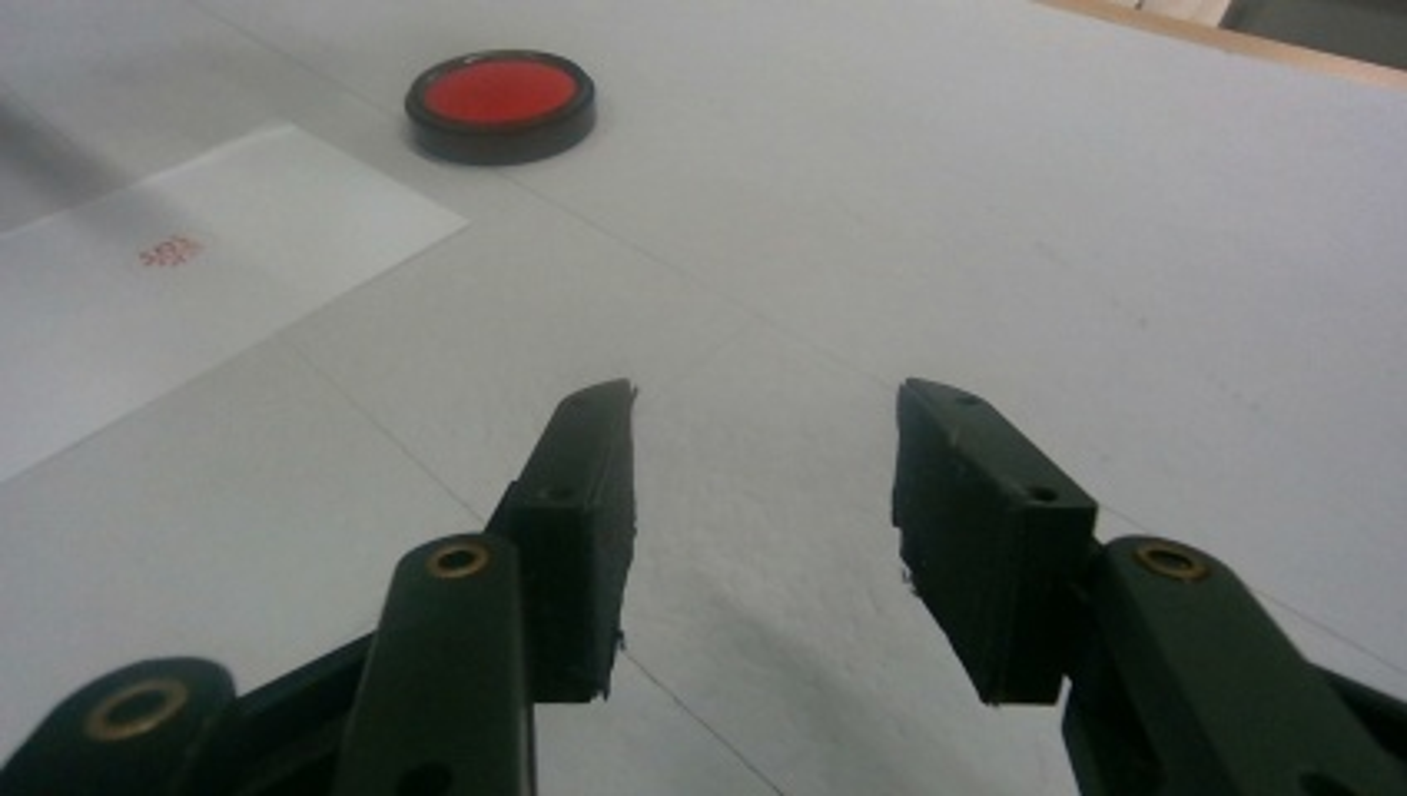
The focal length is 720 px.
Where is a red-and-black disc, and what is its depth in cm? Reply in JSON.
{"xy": [499, 107], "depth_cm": 25.6}
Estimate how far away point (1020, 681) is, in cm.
7.3
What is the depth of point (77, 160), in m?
0.249
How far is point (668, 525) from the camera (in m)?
0.153
